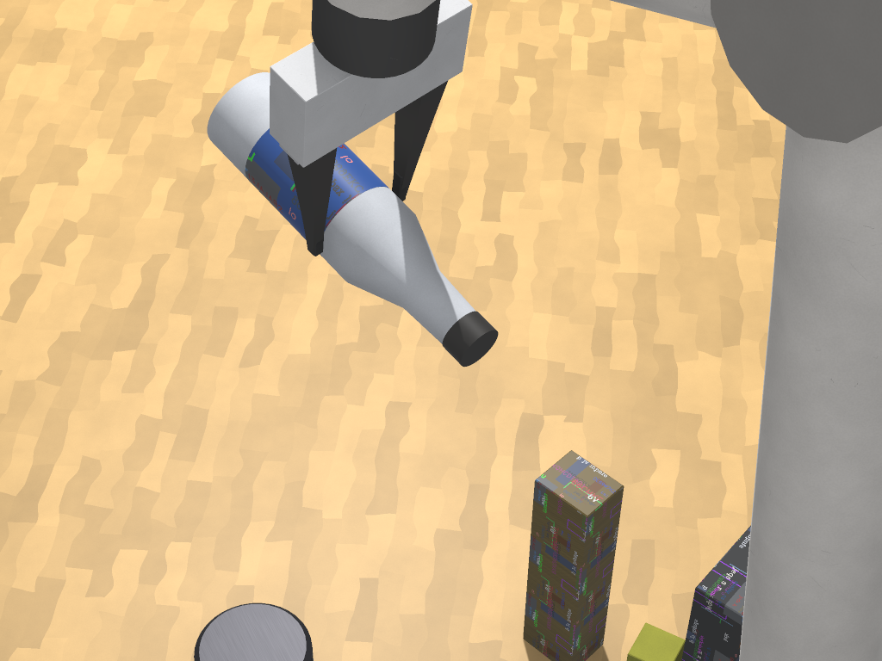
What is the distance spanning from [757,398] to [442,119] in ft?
1.55

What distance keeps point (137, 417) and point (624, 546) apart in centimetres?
42.2

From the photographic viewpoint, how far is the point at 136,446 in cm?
138.8

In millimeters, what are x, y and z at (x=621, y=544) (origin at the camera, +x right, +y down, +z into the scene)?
(142, 169, 1319)

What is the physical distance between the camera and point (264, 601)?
1.28 meters

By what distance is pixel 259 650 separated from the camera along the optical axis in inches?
47.34

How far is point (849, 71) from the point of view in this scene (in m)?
0.58

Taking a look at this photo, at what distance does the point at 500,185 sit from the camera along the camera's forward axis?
64.35 inches

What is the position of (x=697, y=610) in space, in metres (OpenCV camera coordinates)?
(0.168, 0.184, 1.099)

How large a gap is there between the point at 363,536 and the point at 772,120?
2.213 ft

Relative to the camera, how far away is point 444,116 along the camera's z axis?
5.619 feet

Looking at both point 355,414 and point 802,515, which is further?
point 355,414

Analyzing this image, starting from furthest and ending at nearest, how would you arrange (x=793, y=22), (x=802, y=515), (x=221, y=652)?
(x=221, y=652)
(x=802, y=515)
(x=793, y=22)

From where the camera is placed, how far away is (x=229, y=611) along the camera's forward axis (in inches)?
48.29

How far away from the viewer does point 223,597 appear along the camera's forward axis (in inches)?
50.33

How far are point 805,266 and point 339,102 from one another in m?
0.32

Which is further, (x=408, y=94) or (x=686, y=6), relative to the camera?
(x=408, y=94)
